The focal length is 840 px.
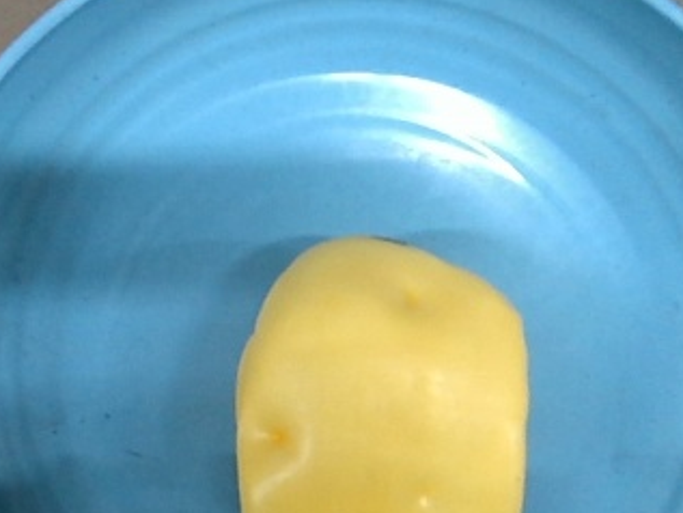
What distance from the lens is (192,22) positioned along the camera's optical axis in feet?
0.55

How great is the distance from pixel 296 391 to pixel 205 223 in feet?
0.17

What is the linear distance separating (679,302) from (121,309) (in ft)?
0.39

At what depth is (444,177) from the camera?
0.582 ft

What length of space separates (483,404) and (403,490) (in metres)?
0.02

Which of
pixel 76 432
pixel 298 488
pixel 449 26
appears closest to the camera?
pixel 298 488

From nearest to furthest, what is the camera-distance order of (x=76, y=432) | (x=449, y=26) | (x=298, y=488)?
1. (x=298, y=488)
2. (x=449, y=26)
3. (x=76, y=432)

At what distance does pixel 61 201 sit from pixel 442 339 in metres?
0.09

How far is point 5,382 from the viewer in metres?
0.18

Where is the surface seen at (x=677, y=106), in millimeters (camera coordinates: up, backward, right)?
(29, -164, 65)

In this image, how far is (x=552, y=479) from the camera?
18.6 centimetres

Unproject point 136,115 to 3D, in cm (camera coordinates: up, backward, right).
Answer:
(3.0, -17.3, -4.3)

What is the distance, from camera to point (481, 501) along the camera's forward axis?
0.483 ft

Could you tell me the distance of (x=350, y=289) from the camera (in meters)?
0.15

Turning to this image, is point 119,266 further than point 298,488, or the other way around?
point 119,266

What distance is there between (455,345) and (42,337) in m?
0.09

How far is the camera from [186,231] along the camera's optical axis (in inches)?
7.12

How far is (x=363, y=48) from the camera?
0.17 meters

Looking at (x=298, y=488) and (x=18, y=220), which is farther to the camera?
(x=18, y=220)

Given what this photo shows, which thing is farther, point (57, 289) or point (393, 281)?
point (57, 289)

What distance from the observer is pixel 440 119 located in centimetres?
17.5

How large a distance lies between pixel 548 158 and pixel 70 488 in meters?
0.13

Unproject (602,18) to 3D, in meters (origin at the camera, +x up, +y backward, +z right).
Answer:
(0.045, -0.160, 0.049)
